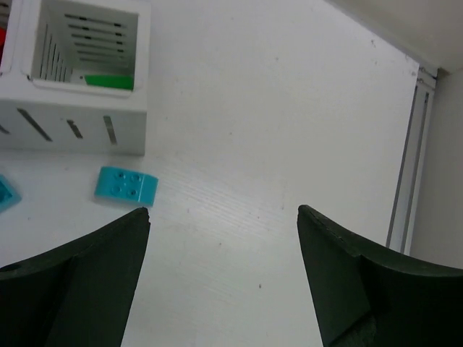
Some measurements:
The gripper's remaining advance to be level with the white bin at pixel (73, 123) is 113 mm.
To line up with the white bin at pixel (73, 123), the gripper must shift left.
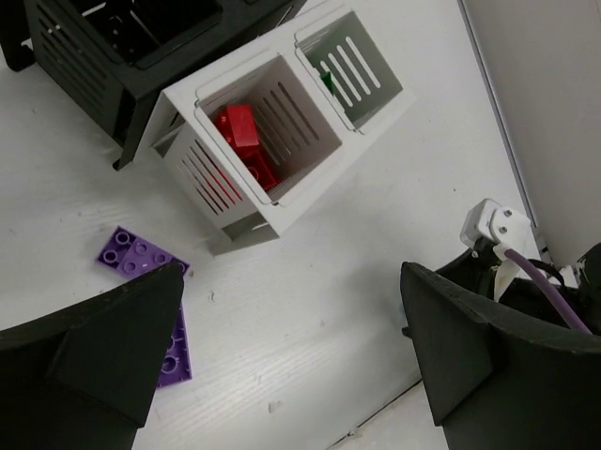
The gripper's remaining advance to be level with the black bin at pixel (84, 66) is 134 mm.
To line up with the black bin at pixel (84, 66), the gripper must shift left.
